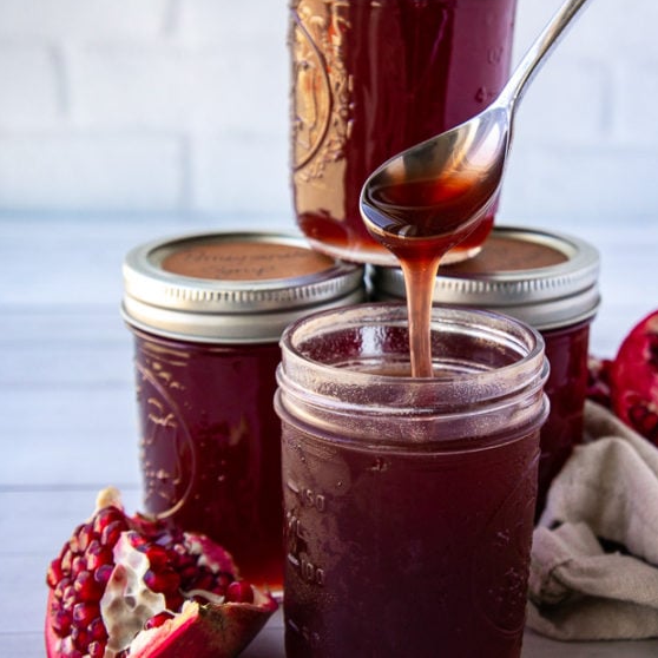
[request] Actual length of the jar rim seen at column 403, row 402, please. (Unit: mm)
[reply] 69
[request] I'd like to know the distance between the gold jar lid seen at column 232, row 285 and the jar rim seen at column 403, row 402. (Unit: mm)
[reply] 101
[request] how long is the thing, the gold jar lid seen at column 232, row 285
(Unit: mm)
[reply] 70
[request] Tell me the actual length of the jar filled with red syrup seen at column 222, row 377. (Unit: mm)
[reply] 101
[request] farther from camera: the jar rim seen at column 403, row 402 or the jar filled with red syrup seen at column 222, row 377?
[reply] jar filled with red syrup
